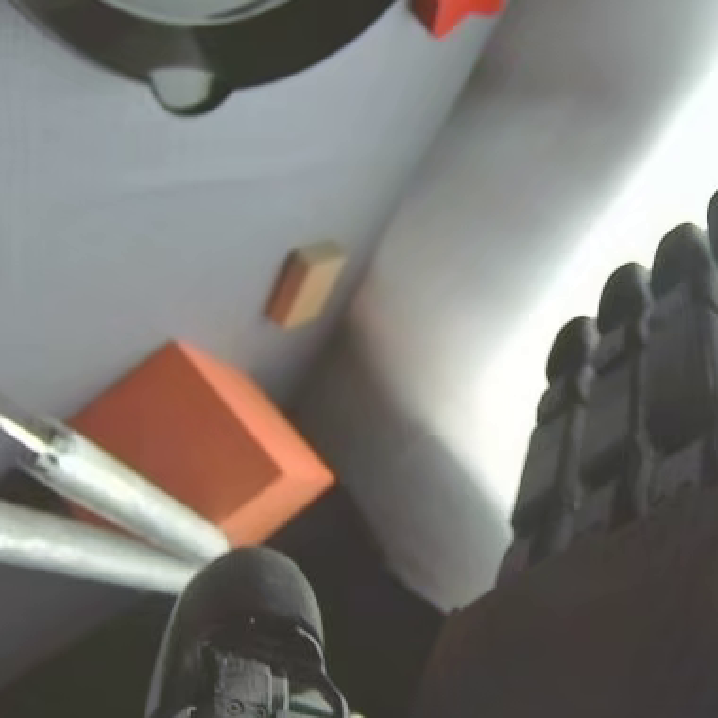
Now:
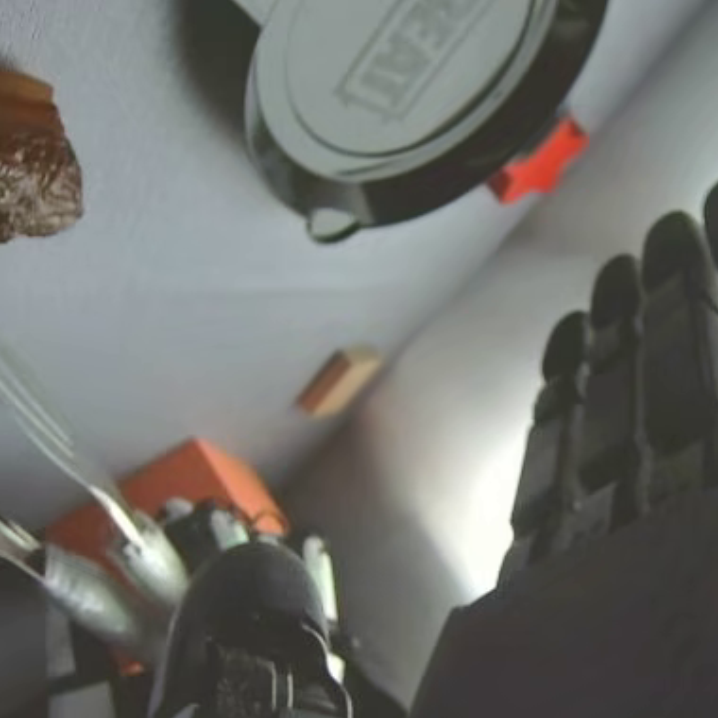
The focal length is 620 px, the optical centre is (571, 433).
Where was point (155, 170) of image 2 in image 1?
out of view
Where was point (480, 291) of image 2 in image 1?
[449, 160]
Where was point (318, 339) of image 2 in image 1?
[268, 237]
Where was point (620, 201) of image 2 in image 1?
[597, 16]
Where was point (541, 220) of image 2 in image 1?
[504, 57]
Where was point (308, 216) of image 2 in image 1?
[150, 81]
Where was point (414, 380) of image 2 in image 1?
[397, 275]
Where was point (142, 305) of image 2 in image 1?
[3, 223]
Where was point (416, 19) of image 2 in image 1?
out of view
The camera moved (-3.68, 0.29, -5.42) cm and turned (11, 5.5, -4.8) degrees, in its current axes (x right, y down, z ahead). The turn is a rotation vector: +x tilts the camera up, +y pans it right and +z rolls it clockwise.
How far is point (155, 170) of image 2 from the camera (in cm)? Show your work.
In image 1: out of view, so can't triangulate
Depth by eye ≈ 21.4 cm
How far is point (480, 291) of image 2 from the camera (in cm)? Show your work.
In image 1: (449, 160)
Lens distortion: small
Without the rotation = (449, 160) rotated by (-11, -5.5, 4.8) degrees = (413, 277)
Shift in x = 413 - 480 = -67 px
Pixels from centre = 413 - 571 = -158 px
Depth = (focal length * move right - pixels from centre * move ahead) / shift = (620 * (-3.68) - (-158) * (-5.42)) / (-67) = (-2281.6 - 856.36) / (-67) = -3137.96 / (-67) = 46.8 cm
